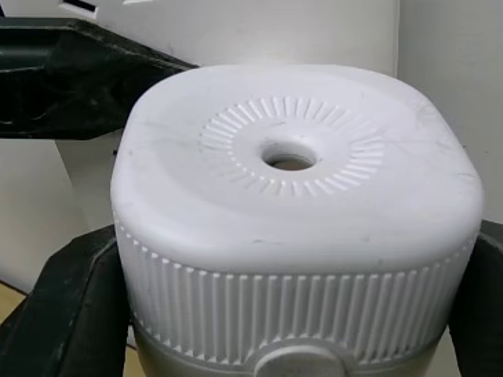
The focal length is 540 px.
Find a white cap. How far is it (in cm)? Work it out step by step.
Position in the image: (296, 205)
Endpoints: (119, 246), (471, 246)
Size in pixels = 471 − 119 = 352 px
Physical size ≈ 5.0 cm
Depth = focal length × physical size ÷ size in pixels = 540 × 5.0 ÷ 352 = 7.7 cm
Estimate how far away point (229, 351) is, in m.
0.076
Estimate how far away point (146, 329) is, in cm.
8.2
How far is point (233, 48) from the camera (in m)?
0.132
